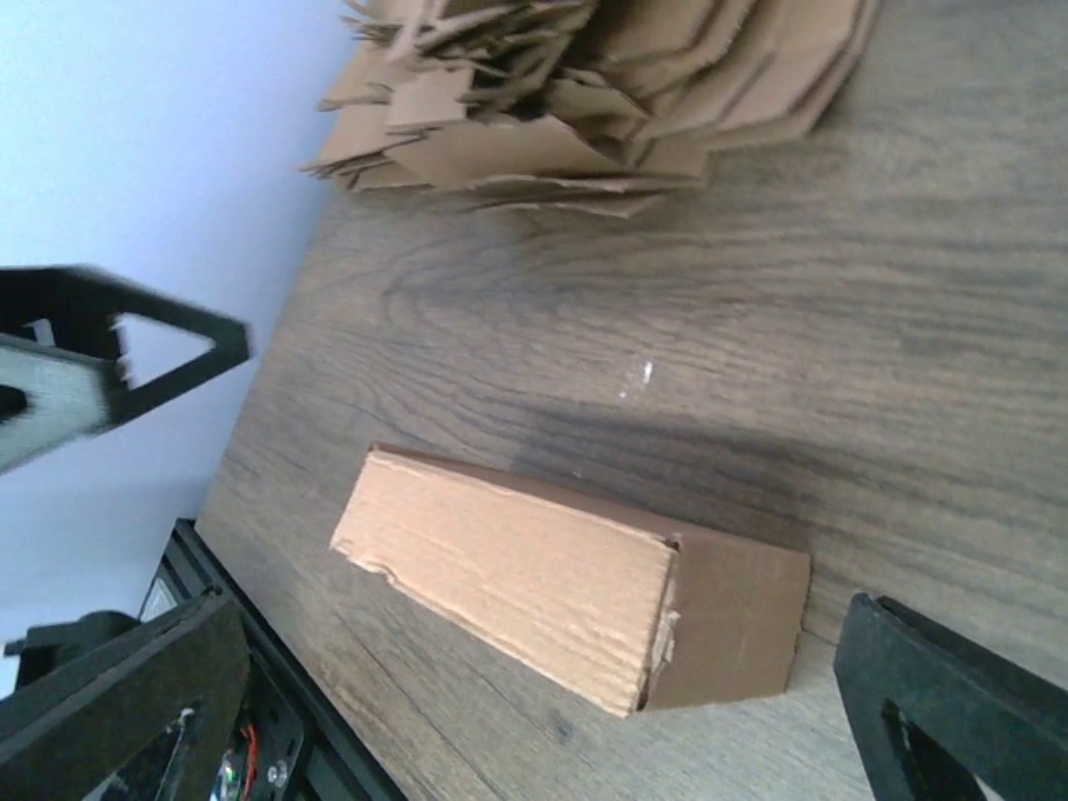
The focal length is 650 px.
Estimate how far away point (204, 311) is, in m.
0.24
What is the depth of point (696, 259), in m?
0.33
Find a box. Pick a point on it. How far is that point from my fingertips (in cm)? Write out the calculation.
Where the fingertips would meet: at (541, 635), depth ≈ 9.5 cm
Box: at (643, 609), depth ≈ 18.5 cm
Ahead = object depth - fingertip depth = 18.5 - 9.5 = 9.0 cm
Right of the fingertips ≈ 3.0 cm
Down from the fingertips ≈ 2.5 cm
Total distance = sqrt(ahead^2 + right^2 + down^2) = sqrt(9.0^2 + 3.0^2 + 2.5^2) = 9.8 cm
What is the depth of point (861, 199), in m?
0.28
